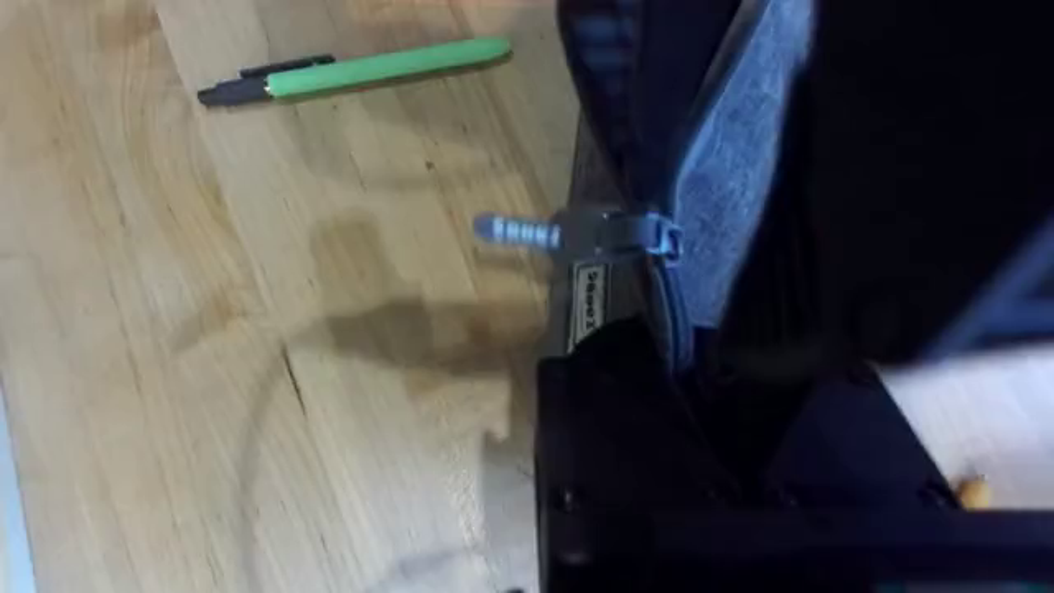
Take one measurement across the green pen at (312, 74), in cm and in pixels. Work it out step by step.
Actual size: about 14.7 cm
Opposite edges: (197, 94), (507, 41)
Size in the image = sqrt((507 - 197)^2 + (94 - 41)^2) = 314 px
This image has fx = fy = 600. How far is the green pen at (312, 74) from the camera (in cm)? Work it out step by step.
Distance = focal length * actual size / size in the image = 600 * 14.7 / 314 = 28.1 cm
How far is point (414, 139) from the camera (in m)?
0.283
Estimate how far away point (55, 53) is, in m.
0.292
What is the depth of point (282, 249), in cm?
27.8
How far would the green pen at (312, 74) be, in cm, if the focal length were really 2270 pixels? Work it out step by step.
Distance = focal length * actual size / size in the image = 2270 * 14.7 / 314 = 106.3 cm
